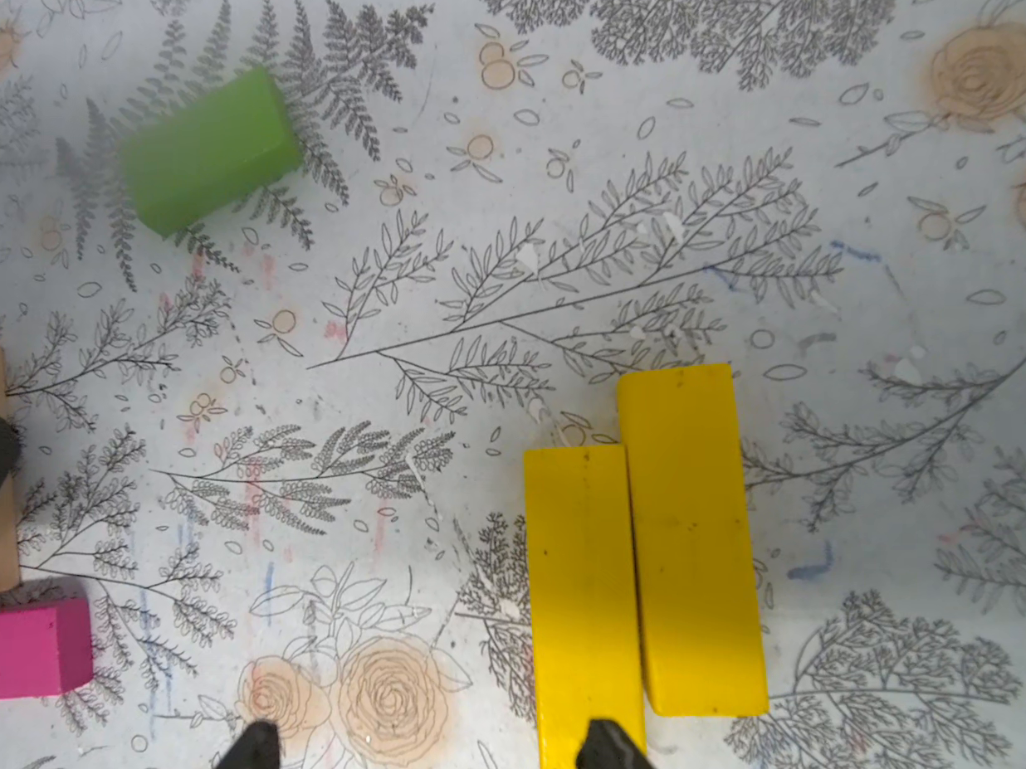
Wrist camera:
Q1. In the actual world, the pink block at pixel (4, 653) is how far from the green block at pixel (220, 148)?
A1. 18.2 centimeters

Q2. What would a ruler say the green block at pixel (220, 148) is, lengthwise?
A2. 6.3 centimeters

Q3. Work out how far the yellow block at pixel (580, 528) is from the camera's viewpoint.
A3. 16.3 centimeters

